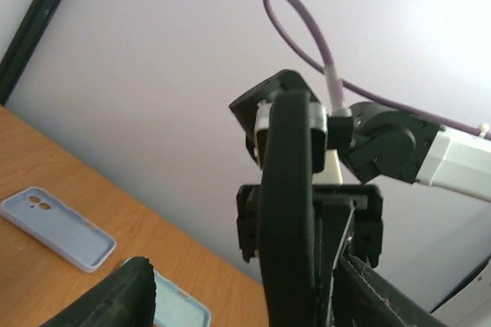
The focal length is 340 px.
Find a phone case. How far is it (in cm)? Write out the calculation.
Position in the image: (31, 209)
Edges: (12, 195), (105, 258)
Size in pixels = sqrt((105 - 12)**2 + (258 - 195)**2) = 112 px
Actual size ~ 15.2 cm
Depth = focal length * actual size / size in pixels = 340 * 15.2 / 112 = 46.1 cm
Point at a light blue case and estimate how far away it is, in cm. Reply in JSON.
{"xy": [183, 317], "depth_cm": 47.9}
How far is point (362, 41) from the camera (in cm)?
61.0
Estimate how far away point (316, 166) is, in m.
0.215
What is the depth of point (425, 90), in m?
0.619
